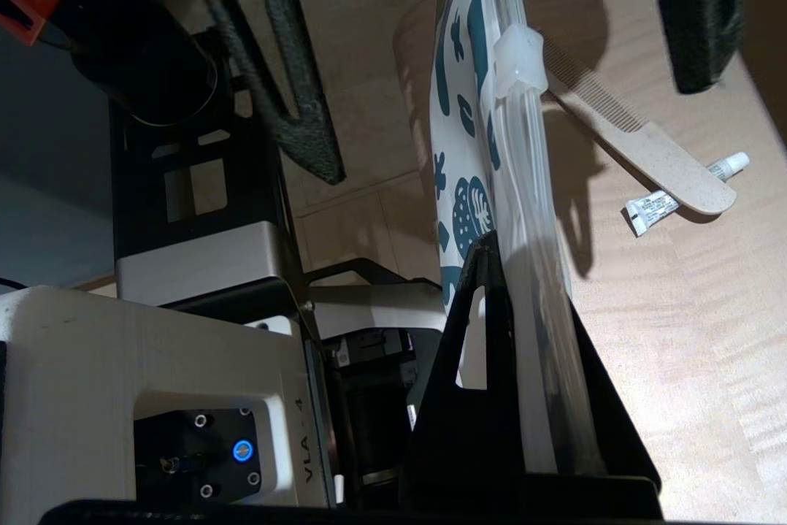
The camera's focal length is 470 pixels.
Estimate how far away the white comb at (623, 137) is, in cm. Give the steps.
True size ~ 2.6 cm
Edges: (612, 151), (641, 116)
Size in the image = sqrt((641 - 612)**2 + (151 - 116)**2) = 45 px
Distance = focal length * true size / size in the image = 470 * 2.6 / 45 = 27.2 cm
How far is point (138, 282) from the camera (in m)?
0.389
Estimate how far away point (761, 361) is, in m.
0.235
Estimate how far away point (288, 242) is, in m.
0.414
